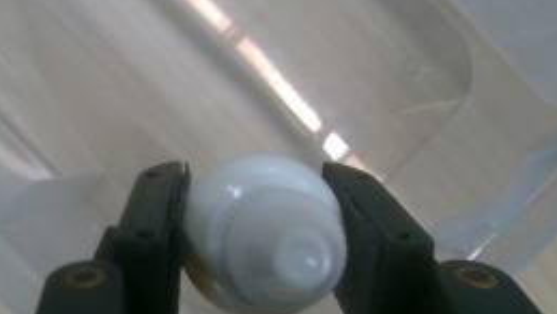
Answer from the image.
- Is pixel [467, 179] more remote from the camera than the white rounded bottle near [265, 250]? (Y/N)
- Y
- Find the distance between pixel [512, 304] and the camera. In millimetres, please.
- 69 mm
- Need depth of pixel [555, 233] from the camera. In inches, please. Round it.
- 9 in
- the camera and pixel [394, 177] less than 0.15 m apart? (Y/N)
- N
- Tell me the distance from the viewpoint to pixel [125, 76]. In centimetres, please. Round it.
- 20 cm
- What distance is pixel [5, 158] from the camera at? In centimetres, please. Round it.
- 20 cm
